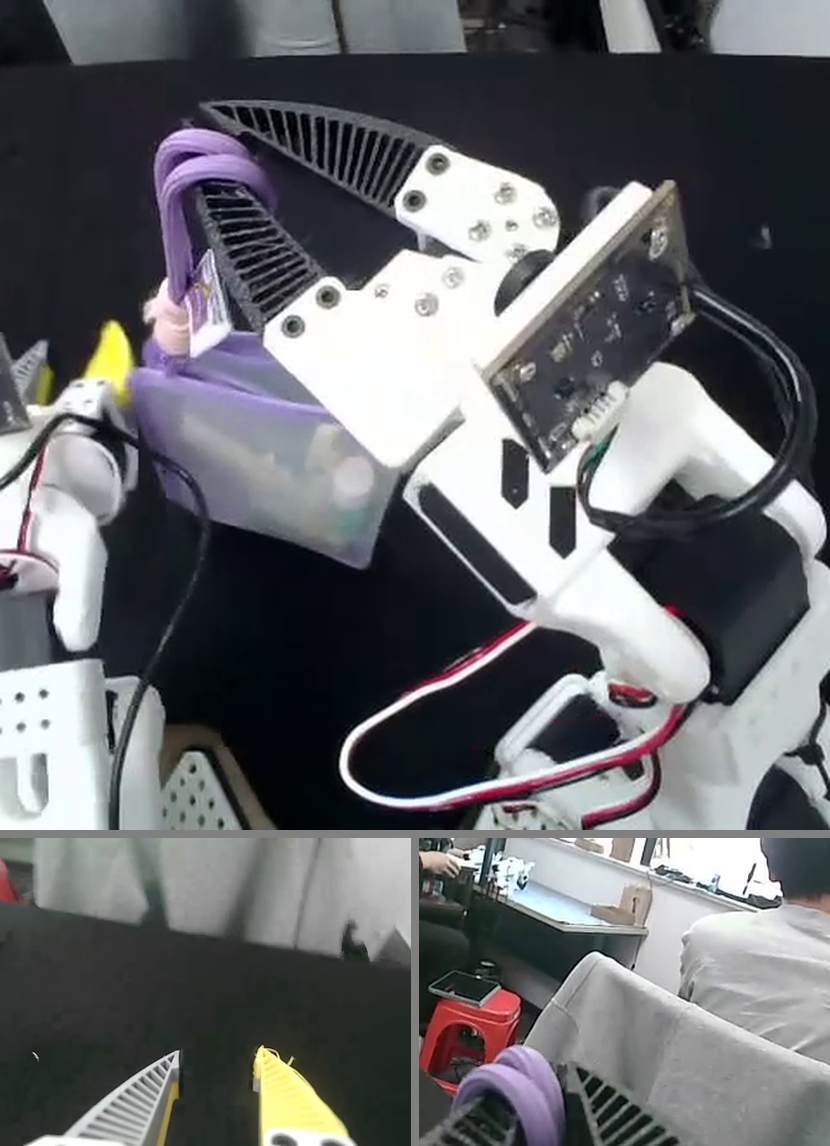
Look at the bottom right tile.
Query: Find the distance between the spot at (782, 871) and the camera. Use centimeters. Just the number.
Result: 106.1
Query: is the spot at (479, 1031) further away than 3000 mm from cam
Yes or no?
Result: No.
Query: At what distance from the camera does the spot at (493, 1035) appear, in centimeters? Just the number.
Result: 200.3
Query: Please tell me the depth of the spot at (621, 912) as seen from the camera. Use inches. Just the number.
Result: 103.5
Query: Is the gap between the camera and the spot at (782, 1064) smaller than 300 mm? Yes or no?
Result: No.
